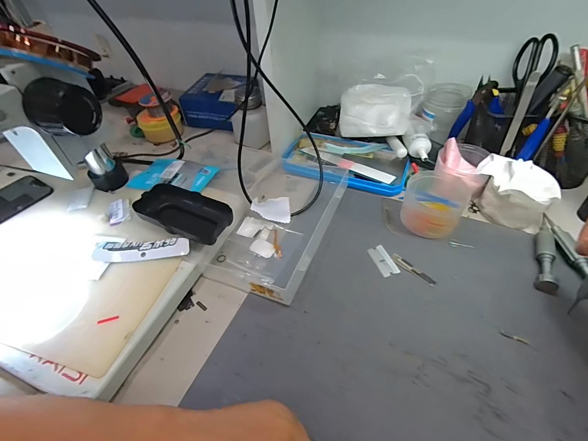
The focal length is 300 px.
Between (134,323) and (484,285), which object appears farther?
(484,285)

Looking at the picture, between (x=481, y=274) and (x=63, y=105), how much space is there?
0.430 metres

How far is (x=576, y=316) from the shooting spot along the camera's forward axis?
0.909 feet

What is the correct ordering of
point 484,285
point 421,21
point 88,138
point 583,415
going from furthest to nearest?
point 421,21 → point 88,138 → point 484,285 → point 583,415

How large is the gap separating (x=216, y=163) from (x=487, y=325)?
0.419 metres

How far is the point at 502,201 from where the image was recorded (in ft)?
1.124

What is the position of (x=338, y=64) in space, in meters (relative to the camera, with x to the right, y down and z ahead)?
(0.081, -0.281, 0.546)

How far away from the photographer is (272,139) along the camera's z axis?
0.454 metres

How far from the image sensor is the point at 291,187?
1.395 feet

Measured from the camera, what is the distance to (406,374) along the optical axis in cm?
25.1

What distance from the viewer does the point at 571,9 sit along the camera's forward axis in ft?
1.628

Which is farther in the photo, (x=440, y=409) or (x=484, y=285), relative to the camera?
(x=484, y=285)

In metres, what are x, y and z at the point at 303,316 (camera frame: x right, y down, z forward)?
(0.009, 0.092, 0.293)

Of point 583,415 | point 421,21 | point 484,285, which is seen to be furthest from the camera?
point 421,21

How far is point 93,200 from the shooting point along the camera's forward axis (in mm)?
394

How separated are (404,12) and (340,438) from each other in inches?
25.38

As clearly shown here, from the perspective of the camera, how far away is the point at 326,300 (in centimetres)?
30.1

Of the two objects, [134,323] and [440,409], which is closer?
[440,409]

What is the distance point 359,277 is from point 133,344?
219 mm

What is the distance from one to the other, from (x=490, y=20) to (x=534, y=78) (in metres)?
0.326

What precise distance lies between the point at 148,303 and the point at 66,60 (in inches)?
10.20

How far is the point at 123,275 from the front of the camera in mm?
312

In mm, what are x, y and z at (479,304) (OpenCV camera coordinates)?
(176, 80, 289)
